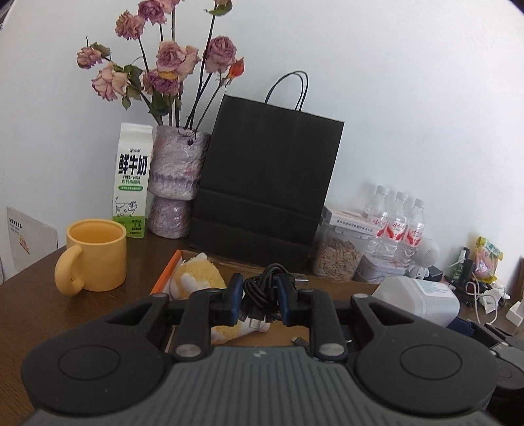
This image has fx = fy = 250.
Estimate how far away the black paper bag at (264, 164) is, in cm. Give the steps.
True span ≈ 24.9 cm
Edges: (208, 150), (329, 181)
Span in pixels = sqrt((329 - 208)^2 + (181 - 150)^2) = 125 px
Depth = focal length * true span / span in pixels = 250 * 24.9 / 125 = 49.8 cm
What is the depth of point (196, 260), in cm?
27.1
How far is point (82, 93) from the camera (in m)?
0.54
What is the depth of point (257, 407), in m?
0.04
